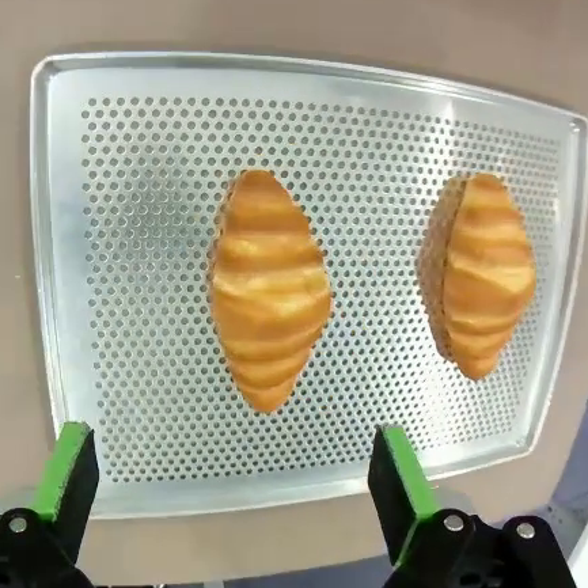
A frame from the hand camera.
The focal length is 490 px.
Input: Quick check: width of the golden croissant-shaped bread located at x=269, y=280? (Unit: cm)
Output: 6.6 centimeters.
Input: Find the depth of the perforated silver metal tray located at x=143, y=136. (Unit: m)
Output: 0.273 meters.
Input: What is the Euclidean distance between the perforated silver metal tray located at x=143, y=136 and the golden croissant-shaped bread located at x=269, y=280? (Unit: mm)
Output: 112 millimeters.
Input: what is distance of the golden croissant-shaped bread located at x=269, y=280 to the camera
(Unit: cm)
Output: 26.0 centimeters.
